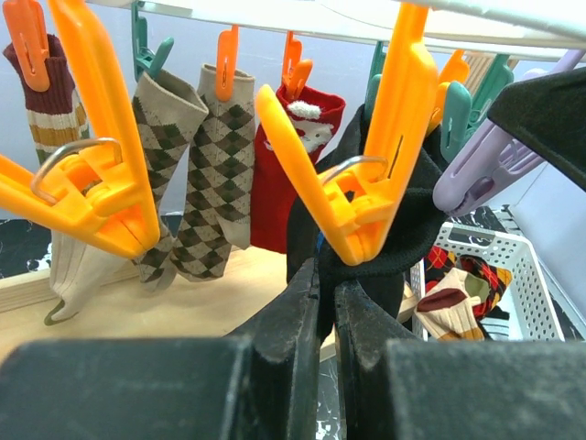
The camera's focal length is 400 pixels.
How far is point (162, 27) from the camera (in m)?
0.469
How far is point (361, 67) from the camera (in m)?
0.589
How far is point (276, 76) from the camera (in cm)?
55.8
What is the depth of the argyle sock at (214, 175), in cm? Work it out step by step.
Physical size ≈ 6.7 cm
Opposite edges: (187, 171), (252, 181)
Size in the image = √((252 − 187)² + (181 − 171)²) = 66 px
Depth = focal length × physical size ÷ size in the image = 400 × 6.7 ÷ 66 = 40.6 cm
